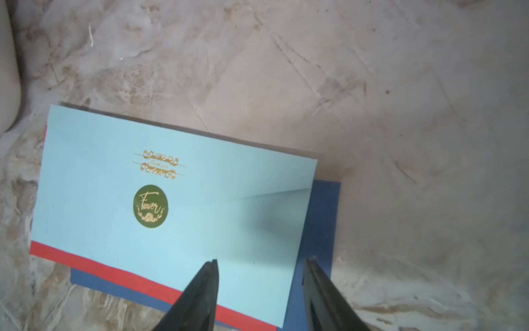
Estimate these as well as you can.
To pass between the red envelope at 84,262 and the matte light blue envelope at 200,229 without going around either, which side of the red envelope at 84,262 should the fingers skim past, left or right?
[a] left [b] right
[b] right
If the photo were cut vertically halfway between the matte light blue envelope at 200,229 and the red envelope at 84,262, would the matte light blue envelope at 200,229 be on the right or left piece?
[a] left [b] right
[b] right
